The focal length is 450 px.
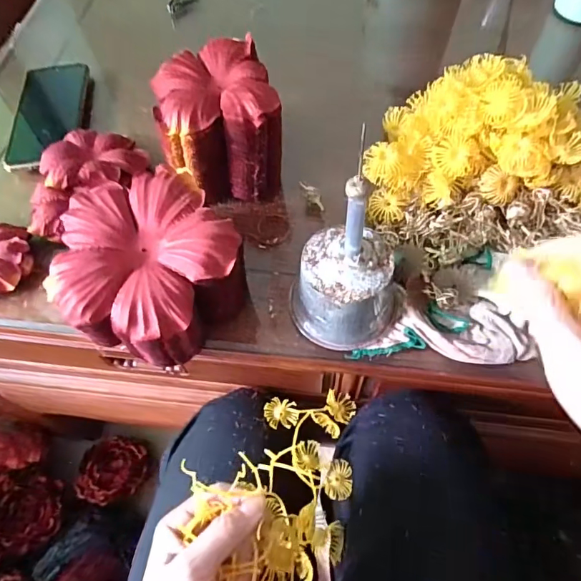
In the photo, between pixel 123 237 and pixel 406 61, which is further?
pixel 406 61

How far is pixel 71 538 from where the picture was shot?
2.247ft

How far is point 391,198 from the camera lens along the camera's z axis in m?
0.412

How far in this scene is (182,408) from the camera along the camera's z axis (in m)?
0.596

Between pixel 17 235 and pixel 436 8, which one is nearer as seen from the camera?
pixel 17 235

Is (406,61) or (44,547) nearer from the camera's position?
(44,547)

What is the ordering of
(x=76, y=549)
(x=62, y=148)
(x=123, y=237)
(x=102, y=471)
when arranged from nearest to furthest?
(x=123, y=237) < (x=62, y=148) < (x=76, y=549) < (x=102, y=471)

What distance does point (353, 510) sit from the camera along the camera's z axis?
40.6 cm

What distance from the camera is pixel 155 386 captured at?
552 mm

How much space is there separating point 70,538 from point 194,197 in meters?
0.619

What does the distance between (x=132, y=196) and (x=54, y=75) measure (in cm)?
29.2

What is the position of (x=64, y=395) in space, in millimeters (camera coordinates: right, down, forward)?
(-300, 139, 600)

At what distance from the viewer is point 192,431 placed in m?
0.477

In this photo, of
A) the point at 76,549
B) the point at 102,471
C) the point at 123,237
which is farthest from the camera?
the point at 102,471

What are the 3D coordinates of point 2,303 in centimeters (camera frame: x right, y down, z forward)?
(-26.0, 1.1, 40.8)

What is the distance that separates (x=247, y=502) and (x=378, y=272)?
18.4 cm

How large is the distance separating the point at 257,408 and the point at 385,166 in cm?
27.0

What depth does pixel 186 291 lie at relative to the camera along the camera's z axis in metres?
0.319

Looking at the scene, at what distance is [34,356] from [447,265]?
1.592 feet

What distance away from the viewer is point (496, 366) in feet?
1.169

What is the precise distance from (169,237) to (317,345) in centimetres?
14.5

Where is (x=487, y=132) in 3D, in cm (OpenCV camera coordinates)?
(16.3, -13.1, 37.4)

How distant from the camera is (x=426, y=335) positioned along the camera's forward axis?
35.9cm
